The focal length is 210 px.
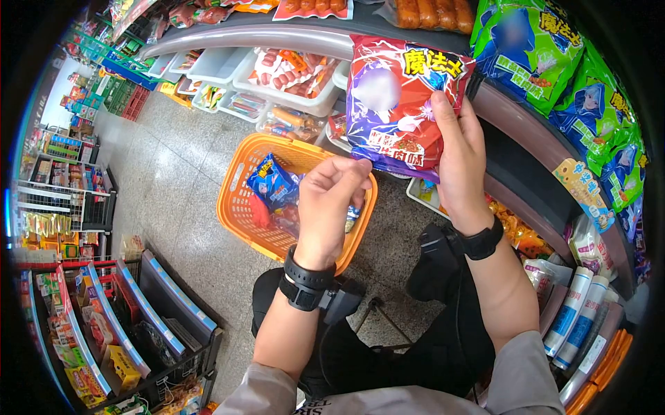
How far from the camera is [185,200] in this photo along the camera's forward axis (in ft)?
3.110

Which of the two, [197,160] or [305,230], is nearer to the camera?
[305,230]

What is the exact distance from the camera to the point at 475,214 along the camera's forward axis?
179 millimetres

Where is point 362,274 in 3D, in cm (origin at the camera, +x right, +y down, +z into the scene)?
(10.2, 23.8, 76.8)

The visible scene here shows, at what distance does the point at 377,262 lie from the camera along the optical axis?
29.85 inches

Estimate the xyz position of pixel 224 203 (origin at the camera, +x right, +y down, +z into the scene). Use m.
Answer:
(-0.344, -0.023, 0.602)

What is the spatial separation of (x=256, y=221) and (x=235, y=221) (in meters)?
0.076

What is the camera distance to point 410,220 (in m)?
0.742

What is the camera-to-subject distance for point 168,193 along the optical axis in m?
0.979

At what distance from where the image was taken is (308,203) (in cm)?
23.3

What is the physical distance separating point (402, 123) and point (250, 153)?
557 millimetres

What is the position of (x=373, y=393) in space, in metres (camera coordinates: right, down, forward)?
(0.058, 0.273, 0.228)

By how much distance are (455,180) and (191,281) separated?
4.056ft

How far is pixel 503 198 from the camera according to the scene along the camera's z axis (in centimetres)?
37.7

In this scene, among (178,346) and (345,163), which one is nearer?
(345,163)

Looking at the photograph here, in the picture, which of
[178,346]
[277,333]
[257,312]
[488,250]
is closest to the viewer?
[488,250]

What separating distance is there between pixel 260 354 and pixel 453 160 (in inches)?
13.93

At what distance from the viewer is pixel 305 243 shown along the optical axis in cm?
23.0

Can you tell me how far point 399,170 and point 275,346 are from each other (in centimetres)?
28.2

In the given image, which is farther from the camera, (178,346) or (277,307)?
(178,346)

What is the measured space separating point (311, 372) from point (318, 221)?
30.7cm

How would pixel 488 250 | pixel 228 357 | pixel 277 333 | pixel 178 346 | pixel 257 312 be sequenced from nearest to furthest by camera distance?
pixel 488 250
pixel 277 333
pixel 257 312
pixel 178 346
pixel 228 357

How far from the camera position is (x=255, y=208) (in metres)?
0.697
